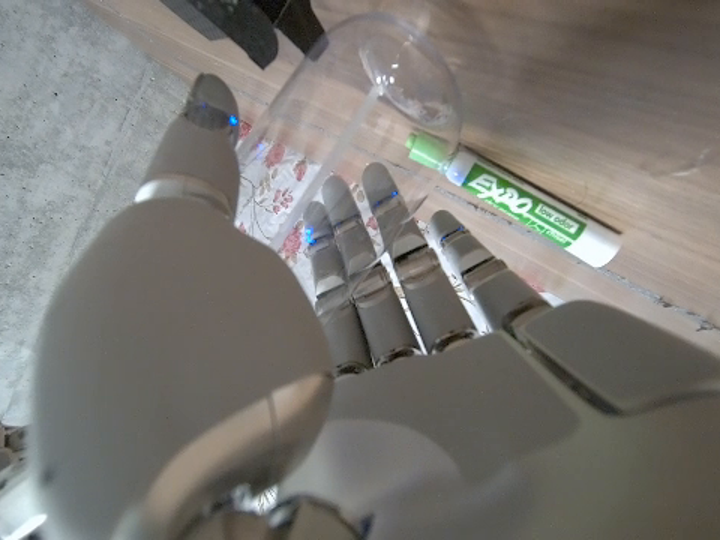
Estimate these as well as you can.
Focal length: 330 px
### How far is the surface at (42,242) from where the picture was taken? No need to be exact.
about 659 mm

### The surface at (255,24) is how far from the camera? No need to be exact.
about 108 mm

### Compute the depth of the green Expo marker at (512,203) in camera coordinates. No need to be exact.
about 188 mm

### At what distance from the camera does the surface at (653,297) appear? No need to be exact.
about 247 mm

